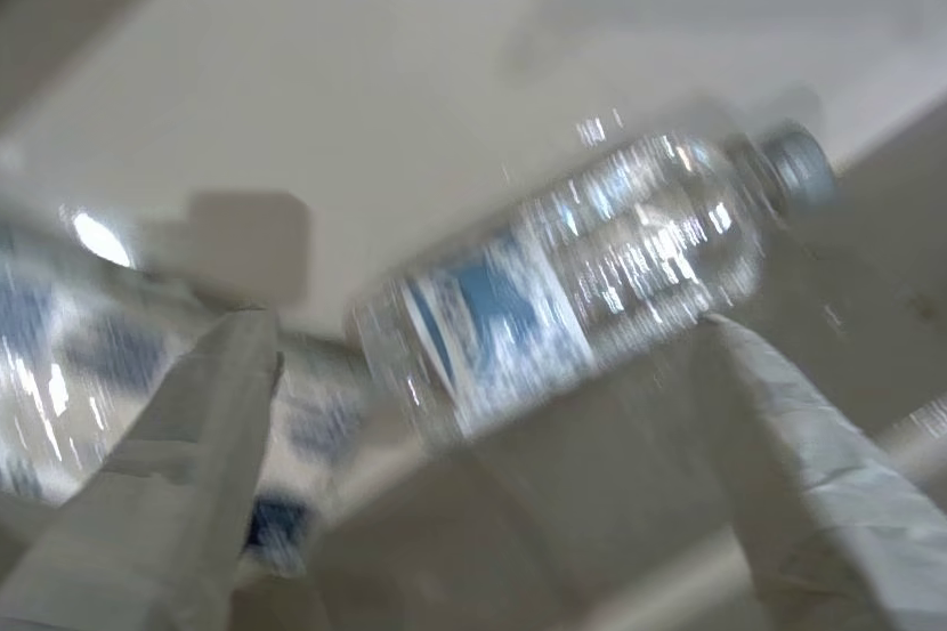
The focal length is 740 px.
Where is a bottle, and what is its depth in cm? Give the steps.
Location: (626, 253)
Opposite edges: (376, 379), (822, 152)
Size in the image = √((822 - 376)² + (379 - 152)²) = 500 px
Physical size ≈ 19.3 cm
Distance = focal length · physical size / size in the image = 740 · 19.3 / 500 = 28.6 cm
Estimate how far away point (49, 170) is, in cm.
31.0
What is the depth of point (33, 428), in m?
0.309
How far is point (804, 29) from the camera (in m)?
0.322
